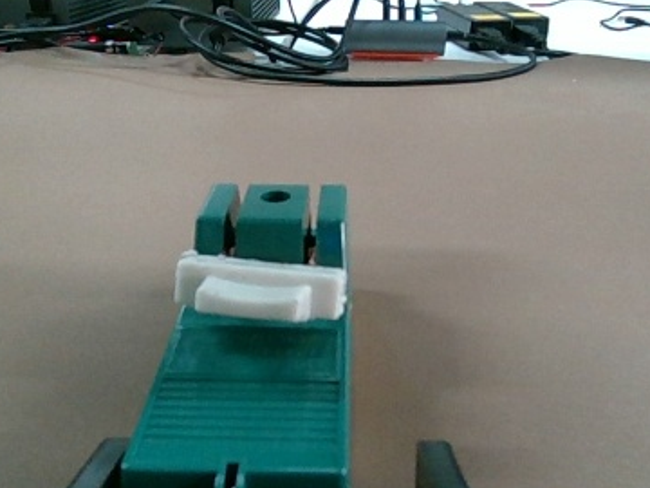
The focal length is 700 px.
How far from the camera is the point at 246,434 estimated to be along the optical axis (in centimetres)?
13.8

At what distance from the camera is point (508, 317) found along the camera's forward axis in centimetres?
23.0

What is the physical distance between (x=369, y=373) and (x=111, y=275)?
4.32 inches

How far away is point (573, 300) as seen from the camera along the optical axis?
240mm

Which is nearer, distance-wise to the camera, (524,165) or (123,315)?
(123,315)

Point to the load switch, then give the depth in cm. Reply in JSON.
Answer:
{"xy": [246, 396], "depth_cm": 14.8}

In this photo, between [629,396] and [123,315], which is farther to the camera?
[123,315]

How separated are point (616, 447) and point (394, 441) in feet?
0.182

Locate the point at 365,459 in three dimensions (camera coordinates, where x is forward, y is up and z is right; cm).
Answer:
(17.1, -5.3, 1.0)

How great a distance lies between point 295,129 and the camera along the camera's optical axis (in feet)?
1.404

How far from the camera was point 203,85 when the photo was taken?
527mm

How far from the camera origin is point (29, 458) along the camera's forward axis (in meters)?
0.173

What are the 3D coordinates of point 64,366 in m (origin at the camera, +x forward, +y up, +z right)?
(0.207, -0.036, -0.077)

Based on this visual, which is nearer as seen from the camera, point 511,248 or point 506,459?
point 506,459

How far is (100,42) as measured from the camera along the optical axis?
653mm

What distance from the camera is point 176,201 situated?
32.2cm

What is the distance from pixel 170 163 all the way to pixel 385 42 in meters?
0.335

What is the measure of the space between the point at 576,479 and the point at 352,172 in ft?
0.718
